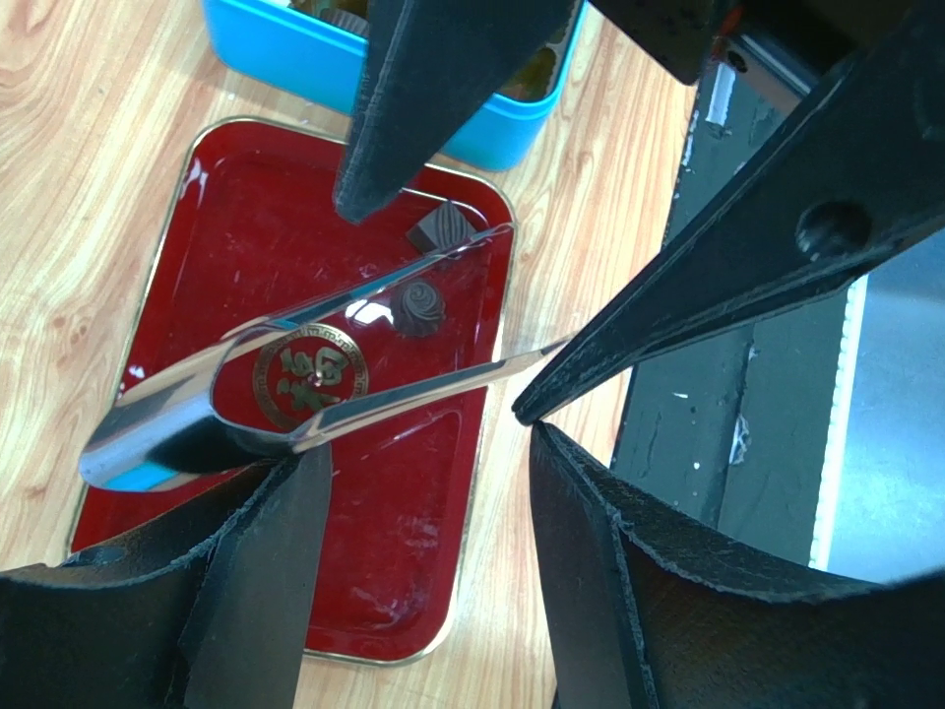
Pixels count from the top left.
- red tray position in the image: [238, 222]
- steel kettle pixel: No steel kettle visible
